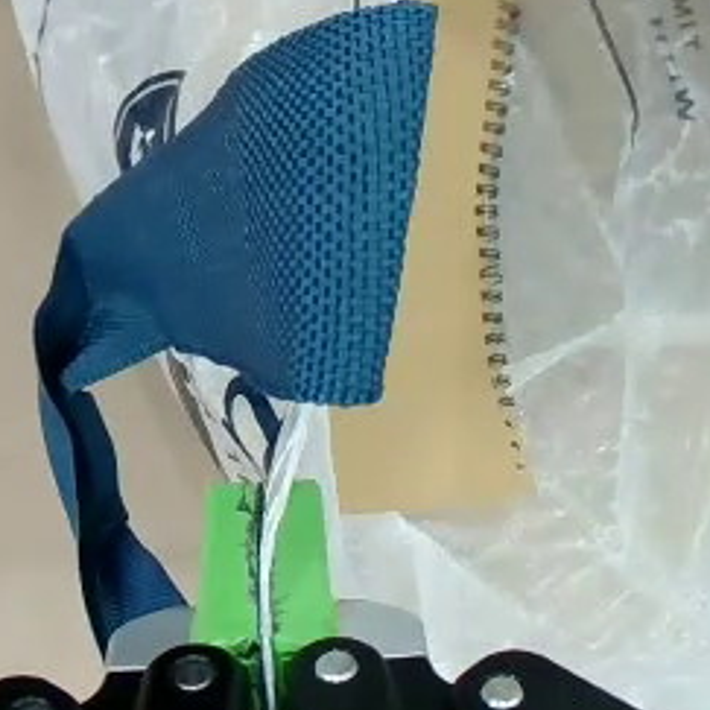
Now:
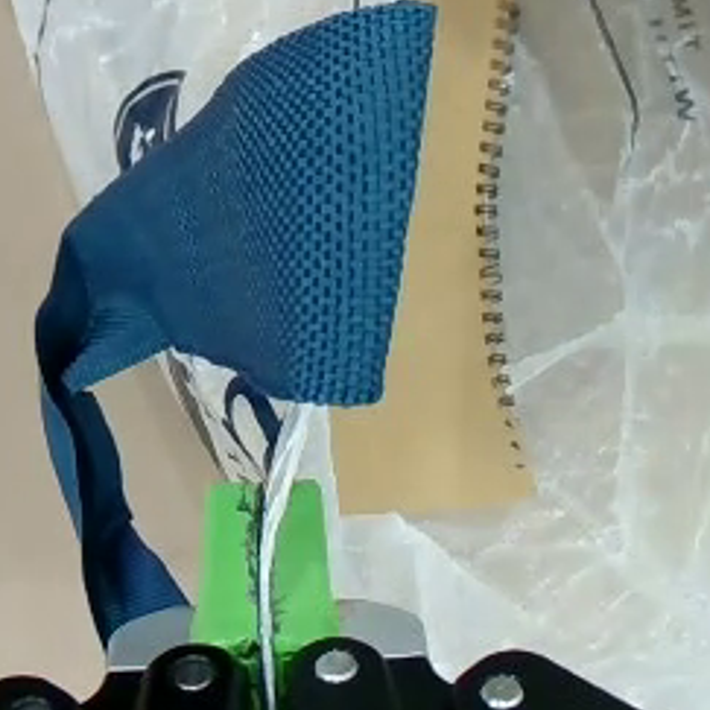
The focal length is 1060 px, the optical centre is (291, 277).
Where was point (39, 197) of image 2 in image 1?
[39, 198]
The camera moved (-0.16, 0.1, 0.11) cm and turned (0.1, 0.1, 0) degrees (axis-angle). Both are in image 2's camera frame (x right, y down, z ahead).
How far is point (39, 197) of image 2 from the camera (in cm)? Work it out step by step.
In image 1: (39, 198)
Lens distortion: small
Corrected for the turn = (39, 198) rotated by (-0.1, -0.1, 0) degrees = (37, 200)
Disparity in y = 200 − 197 = 3 px, too small to triangulate
Depth by eye ≈ 36.9 cm
